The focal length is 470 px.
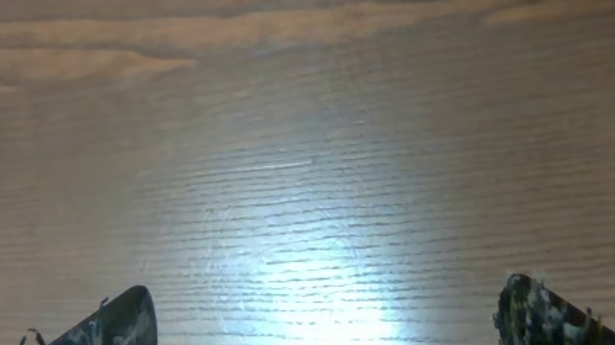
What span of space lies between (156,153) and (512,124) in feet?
0.591

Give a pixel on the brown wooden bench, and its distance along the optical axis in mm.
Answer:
[321,118], 234 mm

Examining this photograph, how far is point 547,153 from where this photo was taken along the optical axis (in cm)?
22.0

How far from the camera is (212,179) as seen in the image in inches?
9.89

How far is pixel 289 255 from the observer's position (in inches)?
10.00

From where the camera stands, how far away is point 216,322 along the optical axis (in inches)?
10.69

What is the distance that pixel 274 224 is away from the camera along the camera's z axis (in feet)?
0.825

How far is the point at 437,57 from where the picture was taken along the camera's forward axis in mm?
218

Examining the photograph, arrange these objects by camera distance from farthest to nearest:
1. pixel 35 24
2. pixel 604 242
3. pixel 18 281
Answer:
pixel 18 281, pixel 35 24, pixel 604 242

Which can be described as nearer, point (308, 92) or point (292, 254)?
point (308, 92)

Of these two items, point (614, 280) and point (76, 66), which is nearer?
point (614, 280)

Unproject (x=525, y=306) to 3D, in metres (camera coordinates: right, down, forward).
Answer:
(0.040, 0.025, 0.087)

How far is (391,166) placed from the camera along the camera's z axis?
0.234 m

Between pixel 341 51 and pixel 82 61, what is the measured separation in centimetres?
13.6

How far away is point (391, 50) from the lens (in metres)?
0.221

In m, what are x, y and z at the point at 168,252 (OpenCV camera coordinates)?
(-0.077, 0.045, 0.266)

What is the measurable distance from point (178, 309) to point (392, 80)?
0.174m

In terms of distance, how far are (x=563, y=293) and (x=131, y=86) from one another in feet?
0.799
